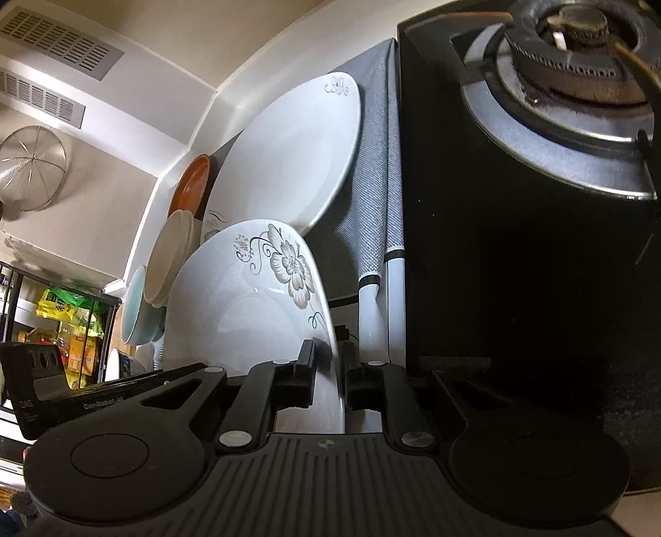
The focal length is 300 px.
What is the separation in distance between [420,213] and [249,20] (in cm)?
40.0

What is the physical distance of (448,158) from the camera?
16.1 cm

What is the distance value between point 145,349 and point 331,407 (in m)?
0.398

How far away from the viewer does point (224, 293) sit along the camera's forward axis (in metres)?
0.210

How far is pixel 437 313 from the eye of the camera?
0.140 m

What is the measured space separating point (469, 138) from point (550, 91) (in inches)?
2.35

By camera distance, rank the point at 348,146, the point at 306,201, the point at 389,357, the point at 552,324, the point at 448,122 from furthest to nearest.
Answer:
the point at 306,201, the point at 348,146, the point at 448,122, the point at 389,357, the point at 552,324

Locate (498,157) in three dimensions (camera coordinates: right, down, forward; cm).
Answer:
(9.2, -6.5, 13.9)

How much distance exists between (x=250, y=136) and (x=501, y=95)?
0.262 m

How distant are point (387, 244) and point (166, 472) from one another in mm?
142

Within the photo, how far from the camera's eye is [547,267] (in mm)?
110

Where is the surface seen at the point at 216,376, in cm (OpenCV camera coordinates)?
(-3.2, 2.9, 8.5)

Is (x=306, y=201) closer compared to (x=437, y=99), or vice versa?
(x=437, y=99)

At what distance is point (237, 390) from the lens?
8.5cm

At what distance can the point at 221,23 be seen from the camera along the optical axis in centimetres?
32.1

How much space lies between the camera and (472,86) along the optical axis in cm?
15.7

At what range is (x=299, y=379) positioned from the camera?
0.094m

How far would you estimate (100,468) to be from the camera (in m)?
0.038

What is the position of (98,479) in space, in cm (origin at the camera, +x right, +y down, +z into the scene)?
(-4.1, 3.6, 3.5)

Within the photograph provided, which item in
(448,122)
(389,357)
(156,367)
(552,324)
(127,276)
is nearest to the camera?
(552,324)

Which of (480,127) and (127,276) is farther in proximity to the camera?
(127,276)

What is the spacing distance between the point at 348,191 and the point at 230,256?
93mm

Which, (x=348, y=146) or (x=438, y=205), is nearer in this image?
(x=438, y=205)
